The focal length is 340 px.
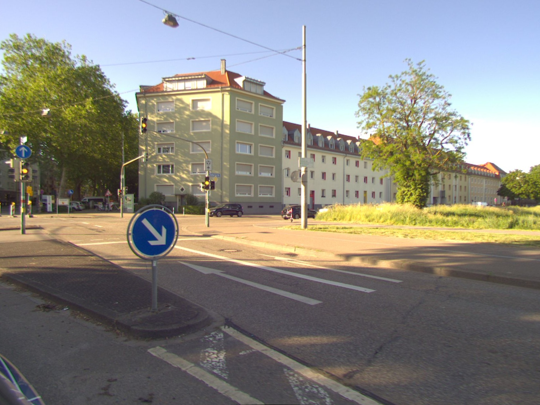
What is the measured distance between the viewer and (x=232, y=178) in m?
45.9

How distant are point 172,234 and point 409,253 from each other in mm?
8431

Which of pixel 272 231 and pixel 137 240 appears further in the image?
pixel 272 231

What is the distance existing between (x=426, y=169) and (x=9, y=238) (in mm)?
32568

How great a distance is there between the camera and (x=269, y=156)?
50.1 meters

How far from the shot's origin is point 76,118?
40263mm

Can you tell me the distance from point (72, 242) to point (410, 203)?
2943 cm

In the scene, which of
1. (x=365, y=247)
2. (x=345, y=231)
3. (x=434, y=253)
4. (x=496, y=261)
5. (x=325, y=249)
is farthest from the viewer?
(x=345, y=231)

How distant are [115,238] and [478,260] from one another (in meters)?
10.3

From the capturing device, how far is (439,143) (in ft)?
107

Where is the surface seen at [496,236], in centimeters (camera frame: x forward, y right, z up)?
(1090, 740, -109)

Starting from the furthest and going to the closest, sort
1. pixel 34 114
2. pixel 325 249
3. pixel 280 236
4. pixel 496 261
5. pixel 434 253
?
1. pixel 34 114
2. pixel 280 236
3. pixel 325 249
4. pixel 434 253
5. pixel 496 261

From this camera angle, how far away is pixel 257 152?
48622 millimetres

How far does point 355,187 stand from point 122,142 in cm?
4237

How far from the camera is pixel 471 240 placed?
34.4ft

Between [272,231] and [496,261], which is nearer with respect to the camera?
[496,261]

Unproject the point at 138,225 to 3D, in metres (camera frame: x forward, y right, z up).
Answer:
(16.65, -6.47, -1.09)

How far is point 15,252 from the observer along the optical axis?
723cm

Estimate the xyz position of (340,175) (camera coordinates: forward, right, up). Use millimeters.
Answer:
(61567, 12857, 4825)

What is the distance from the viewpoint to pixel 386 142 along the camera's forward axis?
36.0 metres

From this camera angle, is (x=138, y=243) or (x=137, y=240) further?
(x=137, y=240)

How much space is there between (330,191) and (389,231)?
47478mm

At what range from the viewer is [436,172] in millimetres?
33437
